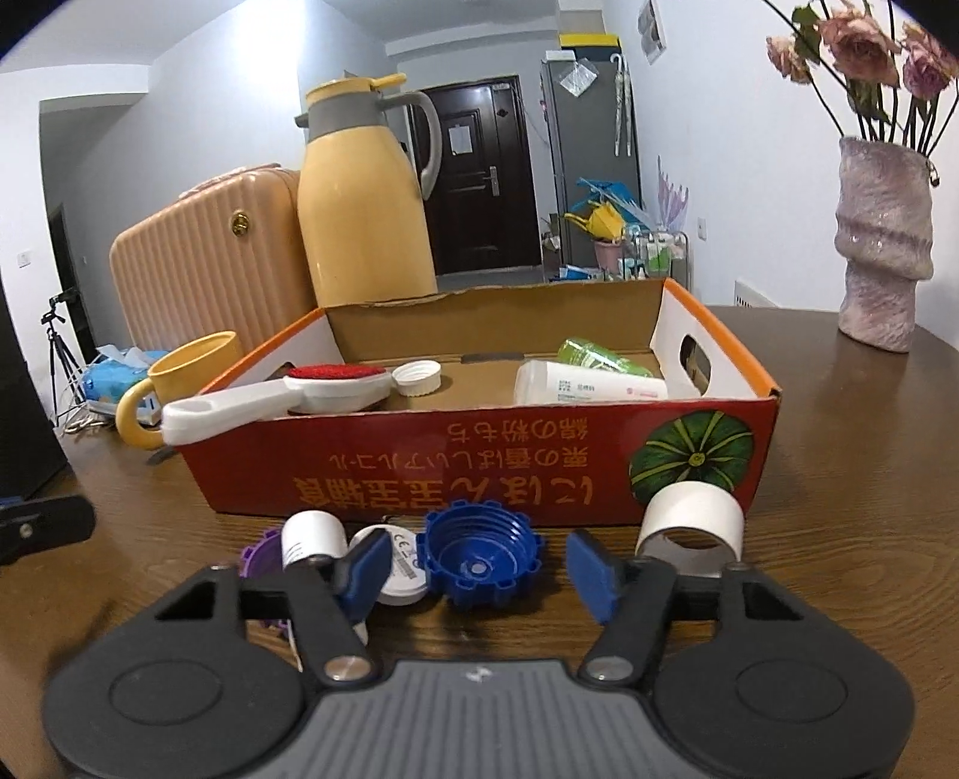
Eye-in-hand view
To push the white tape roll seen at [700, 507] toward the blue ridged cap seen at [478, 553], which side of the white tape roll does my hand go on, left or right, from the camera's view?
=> right
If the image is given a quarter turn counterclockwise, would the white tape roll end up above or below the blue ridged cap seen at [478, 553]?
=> above
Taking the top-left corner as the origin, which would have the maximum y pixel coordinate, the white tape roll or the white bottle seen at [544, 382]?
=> the white tape roll
